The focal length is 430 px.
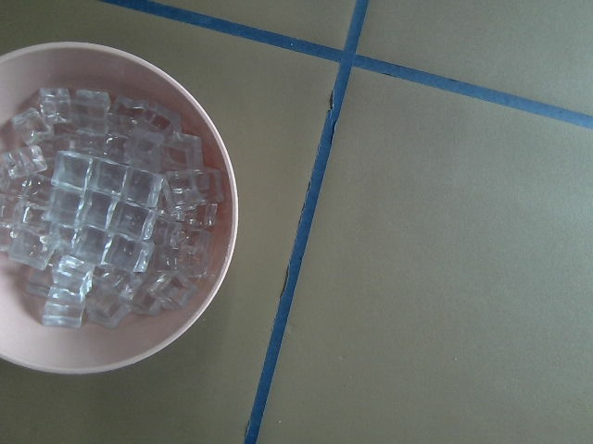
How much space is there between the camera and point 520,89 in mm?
354

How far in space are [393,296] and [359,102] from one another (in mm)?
164

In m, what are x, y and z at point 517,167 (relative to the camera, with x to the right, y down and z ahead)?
(0.183, -0.044, 0.356)

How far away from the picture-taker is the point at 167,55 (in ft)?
1.144

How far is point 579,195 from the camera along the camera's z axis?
35.8 centimetres

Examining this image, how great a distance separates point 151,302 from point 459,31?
323 mm

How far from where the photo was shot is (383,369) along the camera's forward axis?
361mm

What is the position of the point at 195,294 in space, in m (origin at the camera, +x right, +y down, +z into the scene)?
(-0.072, 0.052, 0.299)

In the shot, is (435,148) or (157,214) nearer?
(157,214)

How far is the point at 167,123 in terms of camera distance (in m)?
0.308

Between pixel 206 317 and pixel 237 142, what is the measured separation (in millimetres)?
147

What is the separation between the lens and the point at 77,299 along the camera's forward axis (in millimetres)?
302

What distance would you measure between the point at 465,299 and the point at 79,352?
0.969 ft

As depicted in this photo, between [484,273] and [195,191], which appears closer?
[195,191]

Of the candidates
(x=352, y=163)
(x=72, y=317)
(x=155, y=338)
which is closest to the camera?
(x=155, y=338)

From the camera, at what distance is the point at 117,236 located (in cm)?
30.0

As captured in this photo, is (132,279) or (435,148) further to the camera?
(435,148)

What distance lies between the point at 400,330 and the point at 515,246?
119 mm

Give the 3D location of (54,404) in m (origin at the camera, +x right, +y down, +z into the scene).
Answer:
(-0.204, 0.154, 0.357)

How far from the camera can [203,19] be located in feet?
1.144

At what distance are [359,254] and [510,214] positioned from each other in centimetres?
13.0

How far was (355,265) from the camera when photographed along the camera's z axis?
35.7 cm

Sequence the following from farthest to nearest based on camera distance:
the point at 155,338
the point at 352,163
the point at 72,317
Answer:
the point at 352,163 > the point at 72,317 > the point at 155,338
